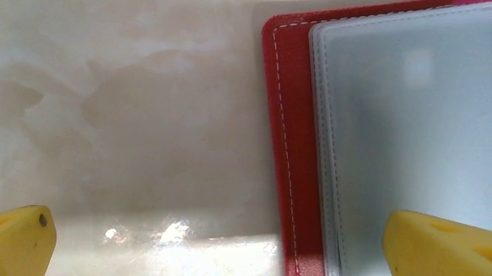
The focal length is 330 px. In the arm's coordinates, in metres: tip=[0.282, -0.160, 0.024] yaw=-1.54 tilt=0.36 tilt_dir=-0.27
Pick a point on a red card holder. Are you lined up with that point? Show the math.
Red card holder: at (284, 34)
Spot straight below the gripper: (214, 206)
Error right in the picture ≈ 0.020 m
Error up in the picture ≈ 0.054 m
Picture right, in the arm's axes = (cos(yaw), sin(yaw)) = (cos(-1.54), sin(-1.54)) = (0.031, -1.000)
Picture up, in the arm's axes = (-sin(yaw), cos(yaw)) = (1.000, 0.031)
Move = error right × picture right + error up × picture up = 0.020 × (0.031, -1.000) + 0.054 × (1.000, 0.031) = (0.055, -0.018) m
New position = tip + move = (0.282, -0.160) + (0.055, -0.018) = (0.337, -0.178) m
Distance to move = √(0.055² + (-0.018)²) = 0.058 m
Lined up (within 0.02 m)? 0.058 ≥ 0.02, so no
